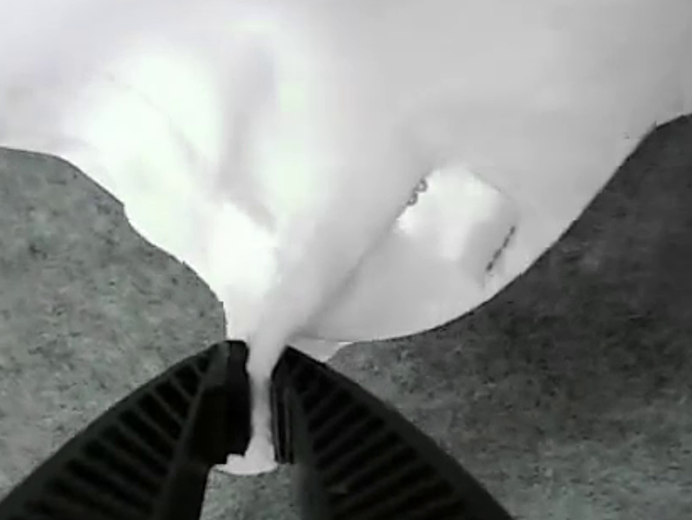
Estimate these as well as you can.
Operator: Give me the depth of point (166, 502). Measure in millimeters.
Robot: 92 millimeters.
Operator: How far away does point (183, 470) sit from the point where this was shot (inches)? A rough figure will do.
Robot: 4 inches.
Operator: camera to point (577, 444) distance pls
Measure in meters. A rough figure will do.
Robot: 0.22 meters.
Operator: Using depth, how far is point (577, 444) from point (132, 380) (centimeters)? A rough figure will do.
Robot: 12 centimeters.
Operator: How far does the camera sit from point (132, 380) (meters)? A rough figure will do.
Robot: 0.20 meters.
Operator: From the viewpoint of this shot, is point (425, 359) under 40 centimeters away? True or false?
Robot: True.
